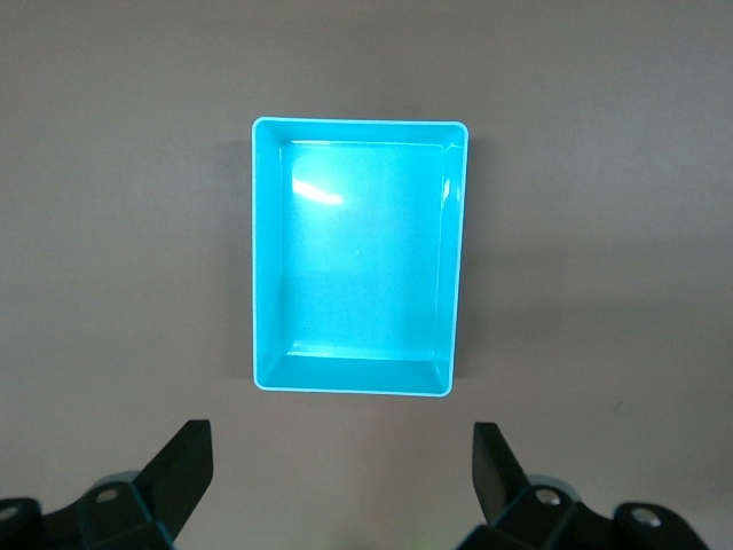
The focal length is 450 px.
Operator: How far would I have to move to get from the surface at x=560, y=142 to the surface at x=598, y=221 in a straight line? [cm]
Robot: Roughly 12 centimeters.
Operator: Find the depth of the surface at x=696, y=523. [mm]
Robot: Roughly 677 millimeters.
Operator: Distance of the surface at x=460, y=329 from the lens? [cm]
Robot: 63 centimeters or so.
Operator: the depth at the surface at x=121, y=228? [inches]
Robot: Somewhere near 24 inches.
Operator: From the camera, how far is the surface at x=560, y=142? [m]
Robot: 0.59 meters, roughly.
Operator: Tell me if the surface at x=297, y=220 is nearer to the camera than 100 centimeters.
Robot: Yes.
